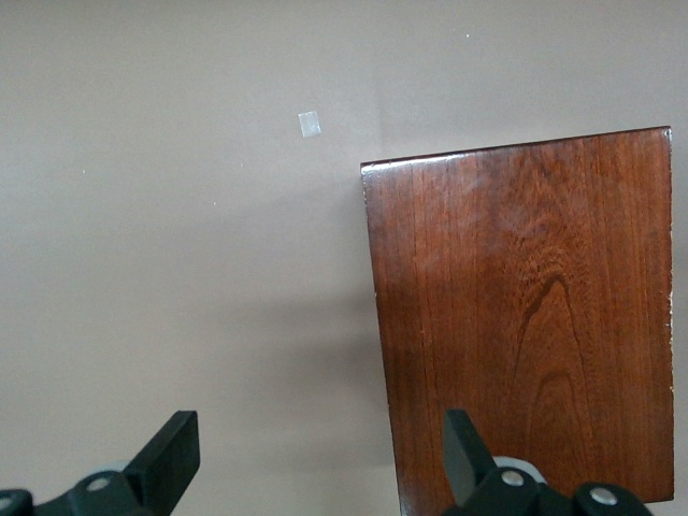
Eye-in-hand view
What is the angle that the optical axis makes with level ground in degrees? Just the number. 82
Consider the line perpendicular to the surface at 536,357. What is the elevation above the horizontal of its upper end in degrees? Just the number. 90
